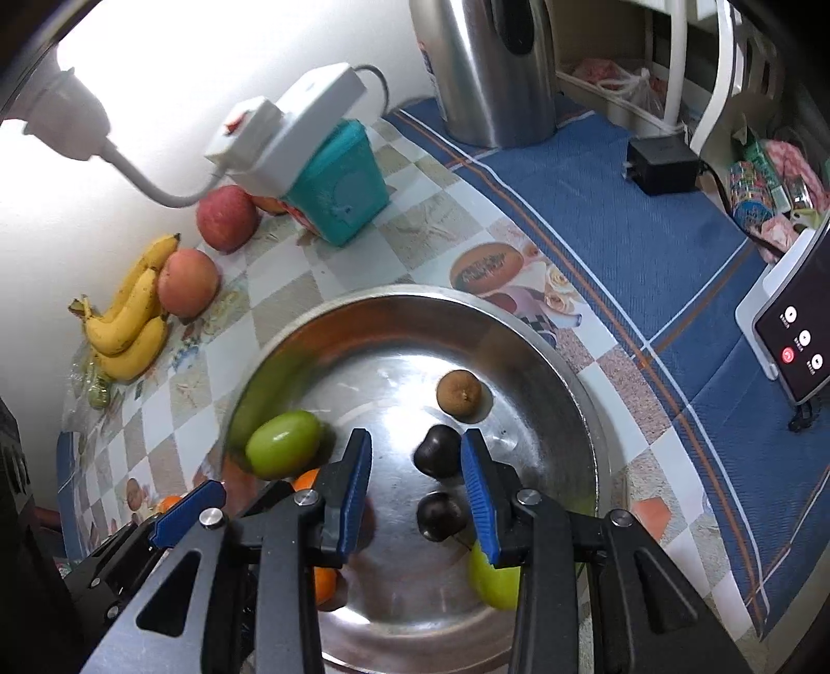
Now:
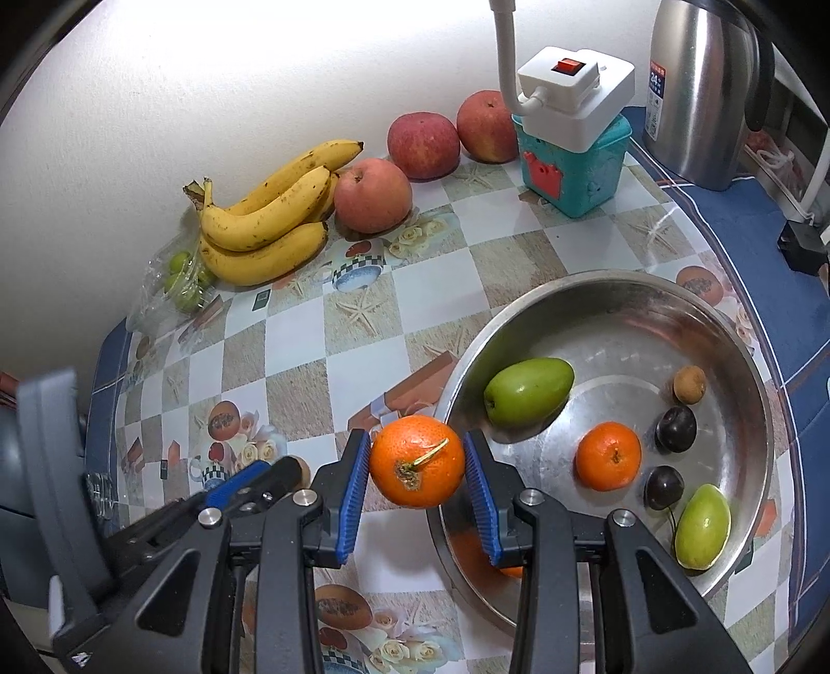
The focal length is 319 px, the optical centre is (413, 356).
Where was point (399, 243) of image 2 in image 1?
[210, 320]
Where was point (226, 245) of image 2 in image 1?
[105, 350]
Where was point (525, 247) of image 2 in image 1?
[294, 294]
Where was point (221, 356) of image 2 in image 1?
[123, 442]
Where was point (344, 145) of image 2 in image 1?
[163, 243]
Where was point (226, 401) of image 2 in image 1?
[132, 478]
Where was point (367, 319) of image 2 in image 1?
[192, 394]
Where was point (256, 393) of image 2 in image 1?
[145, 469]
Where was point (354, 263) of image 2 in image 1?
[184, 346]
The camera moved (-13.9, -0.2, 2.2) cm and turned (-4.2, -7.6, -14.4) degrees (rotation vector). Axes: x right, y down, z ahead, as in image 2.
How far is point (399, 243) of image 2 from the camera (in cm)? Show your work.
Match in image 1: (210, 320)
Lens distortion: too large to triangulate
Depth by eye ≈ 27.3 cm
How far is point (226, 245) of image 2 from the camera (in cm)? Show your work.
Match in image 1: (105, 350)
Lens distortion: too large to triangulate
Depth by eye ≈ 28.1 cm
